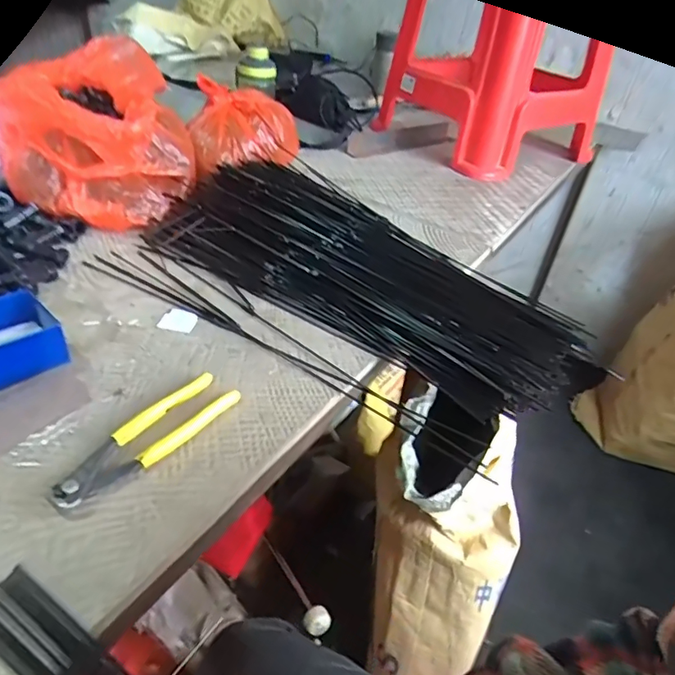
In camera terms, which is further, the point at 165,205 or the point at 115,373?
the point at 165,205

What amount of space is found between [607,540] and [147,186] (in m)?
1.40

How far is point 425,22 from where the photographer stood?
2.01m

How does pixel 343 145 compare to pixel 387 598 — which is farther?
pixel 343 145

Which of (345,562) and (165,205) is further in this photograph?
(345,562)

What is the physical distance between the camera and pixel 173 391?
46.6 cm

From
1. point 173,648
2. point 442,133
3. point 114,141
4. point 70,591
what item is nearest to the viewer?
point 70,591

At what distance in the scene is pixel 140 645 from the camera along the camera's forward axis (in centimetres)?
87.1

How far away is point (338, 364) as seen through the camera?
0.53m

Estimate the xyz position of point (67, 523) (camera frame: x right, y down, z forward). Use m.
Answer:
(-0.192, 0.132, 0.355)

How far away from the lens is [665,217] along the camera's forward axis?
1.34 metres

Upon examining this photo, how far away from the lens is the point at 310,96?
4.244 feet

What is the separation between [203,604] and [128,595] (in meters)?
0.85

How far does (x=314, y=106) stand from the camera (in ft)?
4.28

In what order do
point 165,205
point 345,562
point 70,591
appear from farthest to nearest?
point 345,562, point 165,205, point 70,591

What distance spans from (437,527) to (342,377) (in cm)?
26.4

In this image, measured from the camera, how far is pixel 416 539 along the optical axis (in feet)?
2.08

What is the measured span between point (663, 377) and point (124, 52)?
5.080 ft

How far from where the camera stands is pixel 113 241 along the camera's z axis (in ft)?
2.31

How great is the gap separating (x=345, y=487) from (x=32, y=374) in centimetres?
87.2

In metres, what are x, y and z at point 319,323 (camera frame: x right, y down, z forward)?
(-0.021, -0.016, 0.580)

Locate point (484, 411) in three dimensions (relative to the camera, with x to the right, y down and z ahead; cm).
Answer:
(14.2, 7.2, 48.1)

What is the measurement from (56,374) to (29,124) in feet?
1.28
